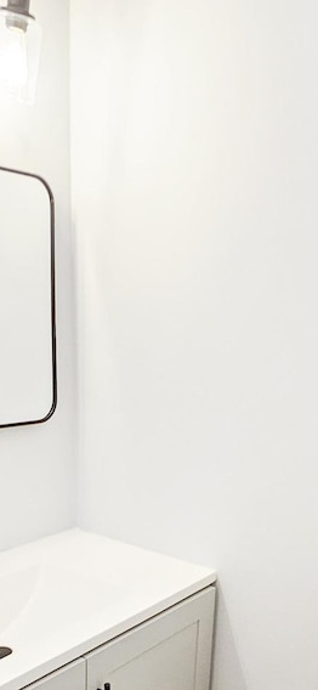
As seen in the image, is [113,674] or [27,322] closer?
[113,674]

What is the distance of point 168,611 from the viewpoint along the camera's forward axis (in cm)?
157

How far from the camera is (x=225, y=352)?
1.71 metres

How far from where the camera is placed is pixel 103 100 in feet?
6.21

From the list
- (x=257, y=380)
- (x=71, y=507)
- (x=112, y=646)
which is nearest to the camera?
(x=112, y=646)

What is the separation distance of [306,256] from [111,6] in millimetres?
732

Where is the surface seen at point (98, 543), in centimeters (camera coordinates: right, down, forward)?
(-16, 52, 190)

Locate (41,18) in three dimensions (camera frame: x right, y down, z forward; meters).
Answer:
(-0.25, -0.69, 1.88)

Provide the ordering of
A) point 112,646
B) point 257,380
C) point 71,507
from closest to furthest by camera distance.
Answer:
point 112,646 < point 257,380 < point 71,507

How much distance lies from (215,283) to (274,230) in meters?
0.17

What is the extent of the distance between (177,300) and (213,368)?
18 cm

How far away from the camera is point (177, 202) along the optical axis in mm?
1771

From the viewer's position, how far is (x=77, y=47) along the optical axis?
6.36ft

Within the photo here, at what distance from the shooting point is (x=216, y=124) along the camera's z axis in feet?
5.60

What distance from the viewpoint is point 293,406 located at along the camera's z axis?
1.61 m

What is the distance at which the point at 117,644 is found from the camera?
142cm

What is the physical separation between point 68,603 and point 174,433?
473 mm

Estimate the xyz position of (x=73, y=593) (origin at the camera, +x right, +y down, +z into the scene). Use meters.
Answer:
(-0.20, 0.58, 1.69)

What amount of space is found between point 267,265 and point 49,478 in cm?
77

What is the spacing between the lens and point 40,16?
1874mm

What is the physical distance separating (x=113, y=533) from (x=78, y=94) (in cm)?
106

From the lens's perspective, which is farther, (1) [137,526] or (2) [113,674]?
(1) [137,526]

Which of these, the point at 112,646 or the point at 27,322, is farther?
the point at 27,322
